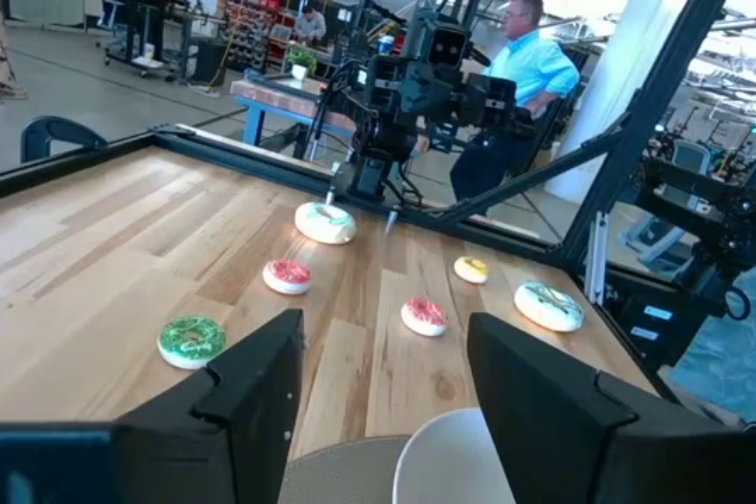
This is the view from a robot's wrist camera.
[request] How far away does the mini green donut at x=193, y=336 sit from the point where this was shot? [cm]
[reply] 33.5 cm.
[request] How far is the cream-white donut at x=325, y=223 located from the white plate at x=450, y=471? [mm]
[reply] 392 mm.
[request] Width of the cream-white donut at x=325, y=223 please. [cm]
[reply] 8.3 cm.
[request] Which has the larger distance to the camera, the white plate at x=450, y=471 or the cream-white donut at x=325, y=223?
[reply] The cream-white donut.
